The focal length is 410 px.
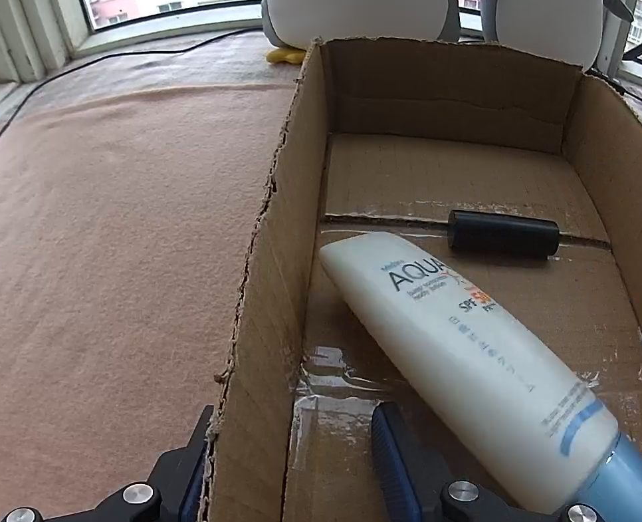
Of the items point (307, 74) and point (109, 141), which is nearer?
point (307, 74)

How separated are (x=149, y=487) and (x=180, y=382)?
7.4cm

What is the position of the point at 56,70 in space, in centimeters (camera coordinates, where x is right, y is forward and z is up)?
(-34.4, 42.2, 26.8)

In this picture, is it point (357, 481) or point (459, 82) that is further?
point (459, 82)

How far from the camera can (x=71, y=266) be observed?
0.184 metres

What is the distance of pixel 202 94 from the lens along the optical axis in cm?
29.8

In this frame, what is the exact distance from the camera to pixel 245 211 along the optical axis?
201 mm

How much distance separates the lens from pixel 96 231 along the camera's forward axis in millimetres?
200

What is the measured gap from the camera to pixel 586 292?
15.8cm

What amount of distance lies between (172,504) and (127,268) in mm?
137

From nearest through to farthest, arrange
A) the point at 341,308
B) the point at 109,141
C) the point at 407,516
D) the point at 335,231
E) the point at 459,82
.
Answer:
the point at 407,516, the point at 341,308, the point at 335,231, the point at 459,82, the point at 109,141

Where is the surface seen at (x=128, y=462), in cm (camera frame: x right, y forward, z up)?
(-6.8, 12.0, -7.0)

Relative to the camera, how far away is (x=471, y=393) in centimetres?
10.3

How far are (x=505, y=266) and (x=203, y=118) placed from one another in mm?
219

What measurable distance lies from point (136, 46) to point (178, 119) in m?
0.258

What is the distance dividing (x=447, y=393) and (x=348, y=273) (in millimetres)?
53

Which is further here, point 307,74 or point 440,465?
point 307,74

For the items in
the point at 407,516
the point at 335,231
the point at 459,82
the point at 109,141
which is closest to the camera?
the point at 407,516

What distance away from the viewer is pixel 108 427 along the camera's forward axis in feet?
0.422

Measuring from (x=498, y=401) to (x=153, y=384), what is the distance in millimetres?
120

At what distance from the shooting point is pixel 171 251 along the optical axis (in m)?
0.186

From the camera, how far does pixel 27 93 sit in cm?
38.5

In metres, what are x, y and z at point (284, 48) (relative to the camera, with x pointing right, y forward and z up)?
(-0.031, 0.339, 0.195)
